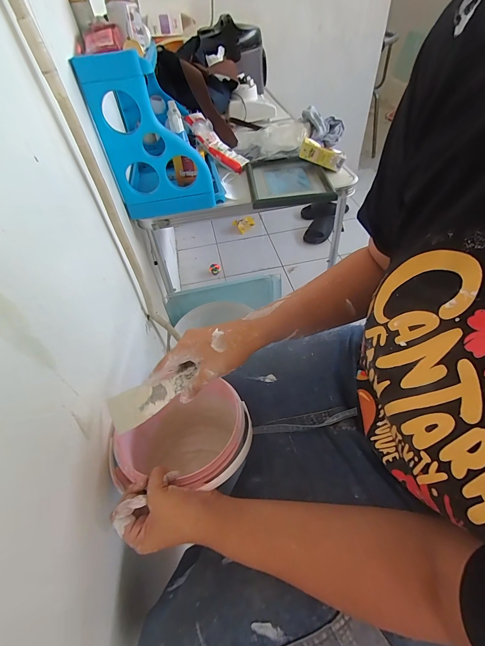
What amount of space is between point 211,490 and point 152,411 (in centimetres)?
12.7

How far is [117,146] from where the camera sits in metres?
0.64

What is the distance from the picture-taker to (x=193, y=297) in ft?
3.16

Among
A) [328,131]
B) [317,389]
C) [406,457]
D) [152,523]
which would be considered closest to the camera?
[406,457]

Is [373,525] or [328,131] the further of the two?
[328,131]

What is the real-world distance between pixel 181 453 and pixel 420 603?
1.409 feet

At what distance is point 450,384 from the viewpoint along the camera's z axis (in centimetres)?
20.8

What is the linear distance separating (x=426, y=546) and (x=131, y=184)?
2.602 feet

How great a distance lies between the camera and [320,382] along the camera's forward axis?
454 millimetres

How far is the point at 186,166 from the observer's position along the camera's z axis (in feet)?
2.43

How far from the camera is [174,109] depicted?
0.67 m

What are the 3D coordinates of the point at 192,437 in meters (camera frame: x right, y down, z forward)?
(-0.099, 0.229, 0.610)

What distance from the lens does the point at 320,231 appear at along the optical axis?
1.64 meters

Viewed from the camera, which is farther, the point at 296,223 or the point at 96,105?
the point at 296,223

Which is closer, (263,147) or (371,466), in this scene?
(371,466)

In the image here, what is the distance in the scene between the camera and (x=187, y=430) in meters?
0.61

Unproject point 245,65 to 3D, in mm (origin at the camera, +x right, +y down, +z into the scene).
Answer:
(11, -1003, 1185)

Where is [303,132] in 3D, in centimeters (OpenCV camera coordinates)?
(17.3, -54.3, 86.6)

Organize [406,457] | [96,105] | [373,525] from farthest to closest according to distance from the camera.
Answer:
[96,105] > [373,525] > [406,457]

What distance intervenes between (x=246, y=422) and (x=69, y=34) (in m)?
0.82

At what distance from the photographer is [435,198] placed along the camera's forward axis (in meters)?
0.21

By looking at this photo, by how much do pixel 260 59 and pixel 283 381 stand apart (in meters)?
1.36

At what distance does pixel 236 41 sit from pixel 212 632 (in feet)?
5.16
